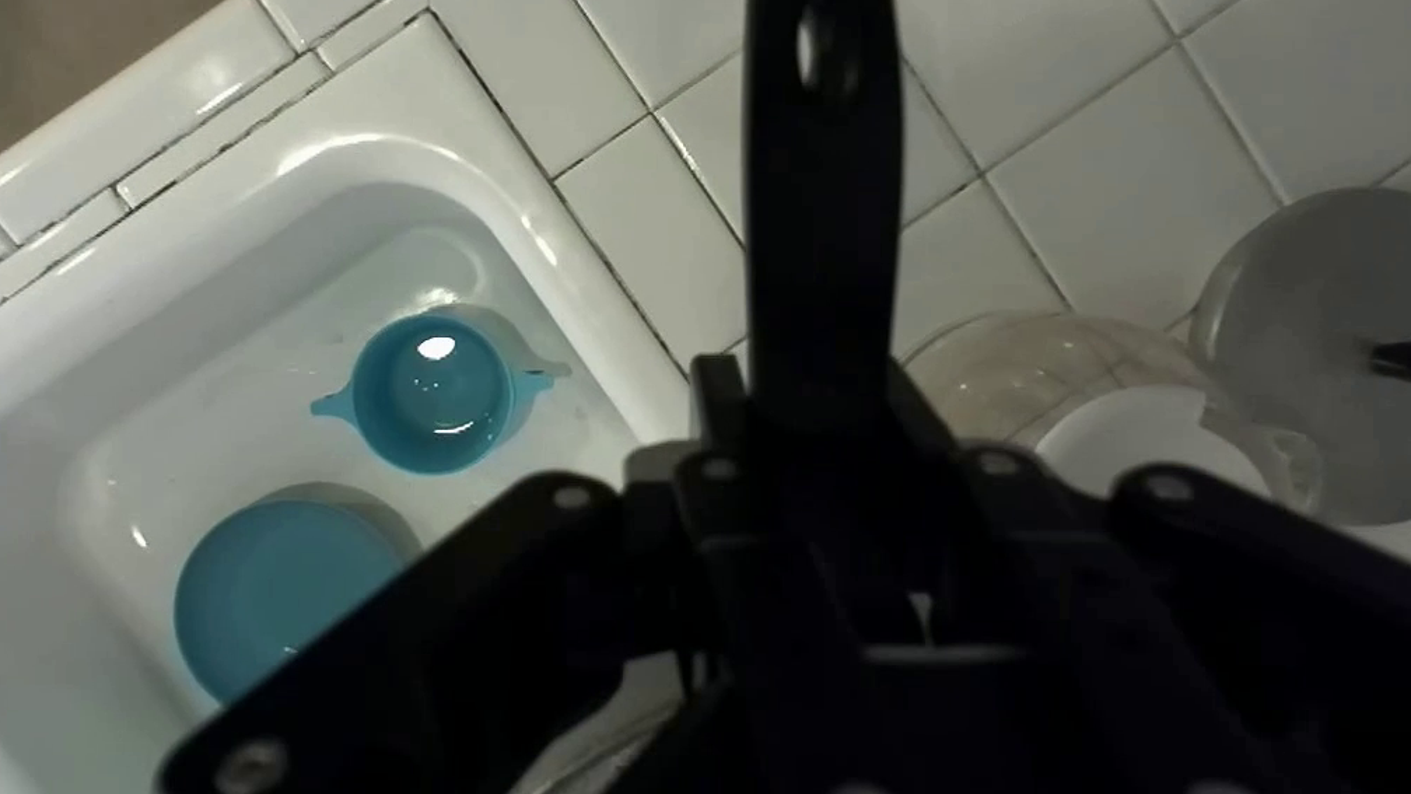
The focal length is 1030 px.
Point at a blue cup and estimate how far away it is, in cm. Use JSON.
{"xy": [434, 402], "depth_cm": 64.4}
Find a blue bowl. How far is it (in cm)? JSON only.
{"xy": [291, 563], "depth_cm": 66.4}
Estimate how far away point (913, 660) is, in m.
0.097
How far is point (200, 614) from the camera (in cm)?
64.6
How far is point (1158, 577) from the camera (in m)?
0.116
